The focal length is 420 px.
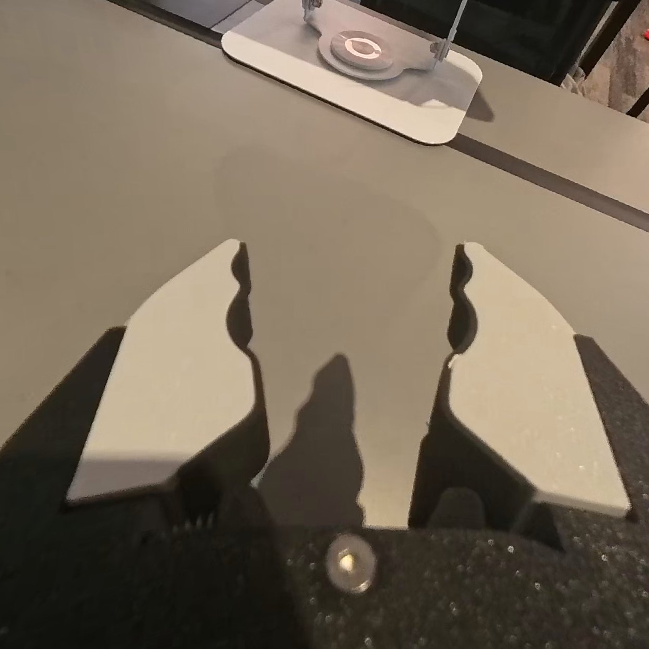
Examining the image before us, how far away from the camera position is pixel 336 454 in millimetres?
214

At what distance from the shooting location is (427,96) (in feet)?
1.175

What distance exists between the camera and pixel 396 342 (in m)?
0.246

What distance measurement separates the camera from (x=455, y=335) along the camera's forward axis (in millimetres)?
104

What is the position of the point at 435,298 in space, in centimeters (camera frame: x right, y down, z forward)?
(7.3, -1.8, 26.3)

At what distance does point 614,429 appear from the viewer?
0.226ft

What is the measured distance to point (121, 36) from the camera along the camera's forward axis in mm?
338

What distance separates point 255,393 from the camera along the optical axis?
0.078 meters

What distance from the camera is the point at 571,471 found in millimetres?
64

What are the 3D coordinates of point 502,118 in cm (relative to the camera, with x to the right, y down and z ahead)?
(17.2, -19.8, 36.6)

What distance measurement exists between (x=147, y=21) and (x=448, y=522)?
45.1 centimetres

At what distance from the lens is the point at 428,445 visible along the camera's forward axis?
22.1 cm

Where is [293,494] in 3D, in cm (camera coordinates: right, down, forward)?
(-1.2, 7.5, 20.4)

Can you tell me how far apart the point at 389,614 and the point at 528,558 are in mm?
18
